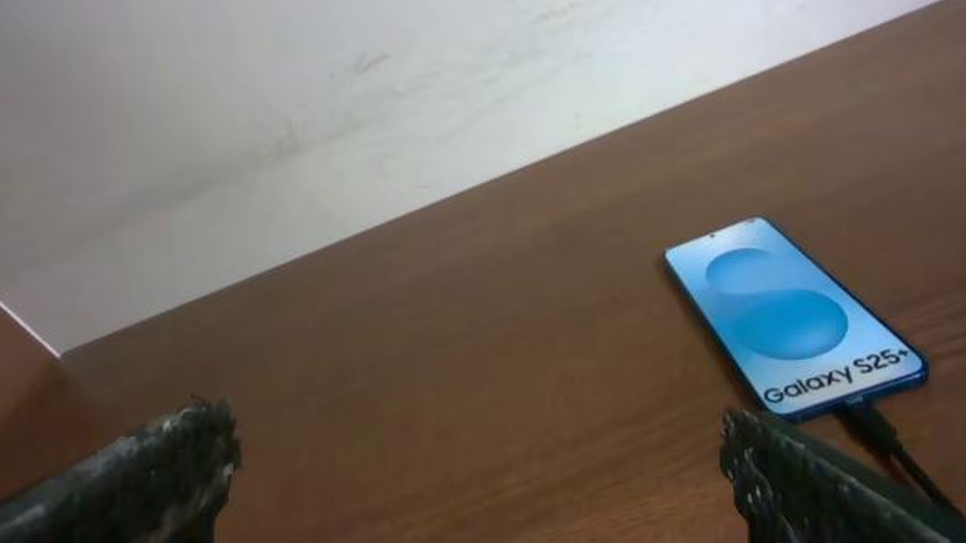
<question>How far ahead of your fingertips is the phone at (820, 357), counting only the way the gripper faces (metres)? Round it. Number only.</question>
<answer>0.15</answer>
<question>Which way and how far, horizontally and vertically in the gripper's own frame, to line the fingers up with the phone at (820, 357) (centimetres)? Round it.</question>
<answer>right by 17 / down by 10</answer>
